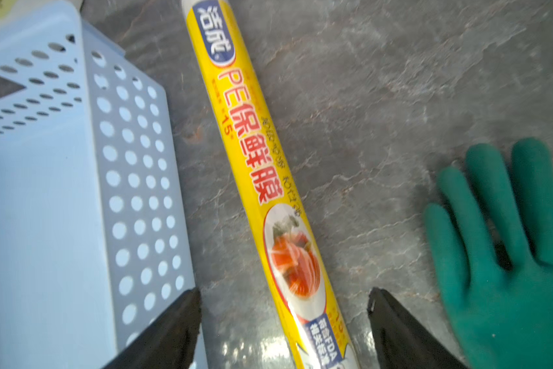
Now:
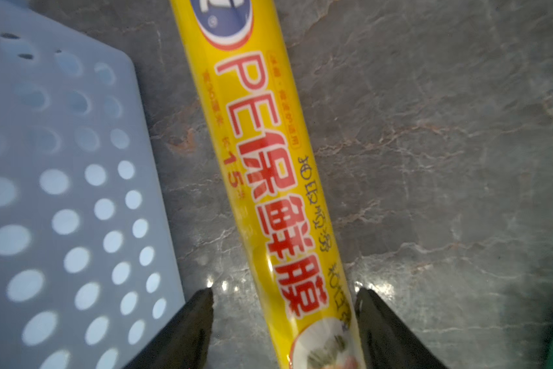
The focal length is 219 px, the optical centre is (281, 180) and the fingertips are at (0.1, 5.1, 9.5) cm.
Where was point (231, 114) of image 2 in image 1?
[226, 97]
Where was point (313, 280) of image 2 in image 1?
[273, 179]
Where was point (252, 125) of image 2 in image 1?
[235, 101]
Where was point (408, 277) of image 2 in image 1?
[340, 199]
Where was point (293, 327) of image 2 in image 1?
[263, 209]
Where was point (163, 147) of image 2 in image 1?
[181, 140]
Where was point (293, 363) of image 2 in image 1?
[265, 234]
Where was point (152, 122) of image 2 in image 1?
[174, 125]
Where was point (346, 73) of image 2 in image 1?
[288, 84]
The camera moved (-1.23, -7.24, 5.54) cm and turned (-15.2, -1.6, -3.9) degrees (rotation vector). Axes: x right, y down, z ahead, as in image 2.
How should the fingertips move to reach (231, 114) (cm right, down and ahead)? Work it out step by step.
Same point in image 1: (226, 97)
Lens distortion: small
Corrected for the turn = (226, 97) rotated by (15.2, 1.6, 3.9) degrees = (233, 18)
Parallax in y = 18 - 114 = -96 px
Pixels from centre = 18 - 180 = -162 px
Depth = (focal length × move down - pixels from centre × move ahead) / parallax = (219 × (-7.24) - (-162) × 5.54) / (-96) = (-1585.56 - (-897.48)) / (-96) = -688.08 / (-96) = 7.2 cm
Right of the camera ≈ -1.7 cm
Down from the camera ≈ -2.0 cm
Offset = (right, down, depth) - fingertips = (-1.7, -2.0, 7.2) - (0.1, 5.1, 9.5) = (-1.8, -7.1, -2.3) cm
Between the fingers? no
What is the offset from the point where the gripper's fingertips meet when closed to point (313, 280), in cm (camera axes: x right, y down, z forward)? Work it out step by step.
Same point in image 1: (273, 179)
Lens distortion: small
Corrected for the turn = (273, 179) rotated by (15.2, 1.6, 3.9) degrees = (281, 119)
Parallax in y = 119 - 280 = -161 px
Pixels from centre = 119 - 180 = -61 px
Depth = (focal length × move down - pixels from centre × move ahead) / parallax = (219 × (-7.24) - (-61) × 5.54) / (-161) = (-1585.56 - (-337.94)) / (-161) = -1247.62 / (-161) = 7.7 cm
Right of the camera ≈ 1.1 cm
Down from the camera ≈ 3.3 cm
Offset = (right, down, depth) - fingertips = (1.1, 3.3, 7.7) - (0.1, 5.1, 9.5) = (1.0, -1.8, -1.8) cm
Between the fingers? no
